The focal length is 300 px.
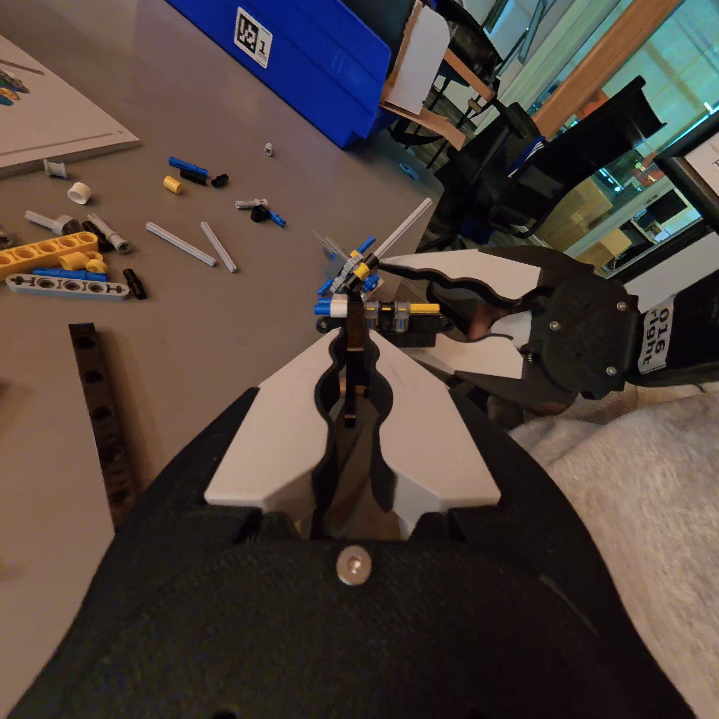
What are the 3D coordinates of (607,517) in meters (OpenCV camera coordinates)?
(0.122, 0.078, 0.149)

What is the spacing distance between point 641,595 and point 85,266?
293 mm

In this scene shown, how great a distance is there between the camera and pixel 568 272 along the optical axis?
7.42 inches

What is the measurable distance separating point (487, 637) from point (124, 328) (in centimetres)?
16.9

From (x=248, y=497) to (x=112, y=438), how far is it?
8.3 centimetres

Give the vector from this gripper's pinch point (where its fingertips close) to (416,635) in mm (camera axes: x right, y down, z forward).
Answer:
(8, 54, -110)

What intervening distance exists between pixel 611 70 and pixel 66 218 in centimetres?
290.5

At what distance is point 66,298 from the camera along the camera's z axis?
0.134m

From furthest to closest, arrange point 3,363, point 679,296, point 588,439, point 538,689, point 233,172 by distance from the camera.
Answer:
point 233,172
point 588,439
point 679,296
point 3,363
point 538,689

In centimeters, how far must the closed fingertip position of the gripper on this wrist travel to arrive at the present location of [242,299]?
8.0

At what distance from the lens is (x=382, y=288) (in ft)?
0.871

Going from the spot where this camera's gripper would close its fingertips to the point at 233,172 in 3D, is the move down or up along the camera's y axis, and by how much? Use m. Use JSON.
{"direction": "up", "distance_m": 0.133}

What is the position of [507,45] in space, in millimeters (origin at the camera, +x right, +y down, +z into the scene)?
(2381, -5056, 4863)

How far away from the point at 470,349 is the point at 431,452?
0.414 feet

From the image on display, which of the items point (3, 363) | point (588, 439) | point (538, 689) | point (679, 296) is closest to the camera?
point (538, 689)

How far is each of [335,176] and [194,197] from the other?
17.4 cm

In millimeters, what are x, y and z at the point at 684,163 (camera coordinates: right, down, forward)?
(483, -291, 448)

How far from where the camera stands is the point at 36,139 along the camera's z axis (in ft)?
0.526

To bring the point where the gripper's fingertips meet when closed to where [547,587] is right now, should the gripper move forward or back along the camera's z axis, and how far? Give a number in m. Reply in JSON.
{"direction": "back", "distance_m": 0.105}

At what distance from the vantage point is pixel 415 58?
33.1 centimetres

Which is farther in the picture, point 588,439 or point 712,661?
point 588,439

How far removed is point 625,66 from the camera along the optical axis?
13.133ft

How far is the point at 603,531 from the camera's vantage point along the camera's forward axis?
0.504 ft

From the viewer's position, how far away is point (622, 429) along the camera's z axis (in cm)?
17.6

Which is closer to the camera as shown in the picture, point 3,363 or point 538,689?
point 538,689

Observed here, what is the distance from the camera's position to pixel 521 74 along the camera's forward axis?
4773mm
